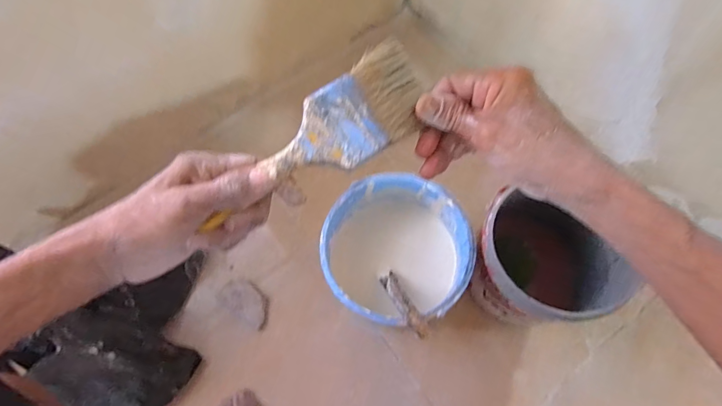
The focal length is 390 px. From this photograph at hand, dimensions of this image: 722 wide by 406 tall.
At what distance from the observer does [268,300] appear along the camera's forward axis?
0.63 meters

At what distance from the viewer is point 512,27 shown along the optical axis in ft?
2.00

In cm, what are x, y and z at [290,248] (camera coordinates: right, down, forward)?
(-11.8, 7.6, 65.3)

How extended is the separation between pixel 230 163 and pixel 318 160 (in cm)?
6.3

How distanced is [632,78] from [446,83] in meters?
0.38

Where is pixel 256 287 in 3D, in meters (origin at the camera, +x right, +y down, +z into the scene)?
(-0.168, 0.136, 0.634)

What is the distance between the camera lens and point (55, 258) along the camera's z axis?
23.9 cm

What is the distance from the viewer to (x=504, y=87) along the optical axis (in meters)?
0.26

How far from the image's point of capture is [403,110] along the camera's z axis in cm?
28.4

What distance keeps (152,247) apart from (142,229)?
0.02 m

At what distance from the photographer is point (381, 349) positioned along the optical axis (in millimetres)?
603

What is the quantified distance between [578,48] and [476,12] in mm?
184

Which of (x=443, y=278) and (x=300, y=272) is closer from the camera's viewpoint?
(x=443, y=278)

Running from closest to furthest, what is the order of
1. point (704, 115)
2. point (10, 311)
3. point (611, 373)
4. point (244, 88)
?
point (10, 311) → point (704, 115) → point (611, 373) → point (244, 88)

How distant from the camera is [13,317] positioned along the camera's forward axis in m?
0.23

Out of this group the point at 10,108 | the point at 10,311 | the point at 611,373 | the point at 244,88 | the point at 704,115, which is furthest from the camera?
the point at 244,88

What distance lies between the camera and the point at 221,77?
0.68 meters

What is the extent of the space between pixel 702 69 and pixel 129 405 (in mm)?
840

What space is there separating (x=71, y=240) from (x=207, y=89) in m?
0.49

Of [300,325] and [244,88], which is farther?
[244,88]

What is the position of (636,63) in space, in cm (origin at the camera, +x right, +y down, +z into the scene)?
(34.8, -17.7, 49.6)

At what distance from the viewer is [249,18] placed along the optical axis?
628 millimetres

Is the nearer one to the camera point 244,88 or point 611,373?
point 611,373
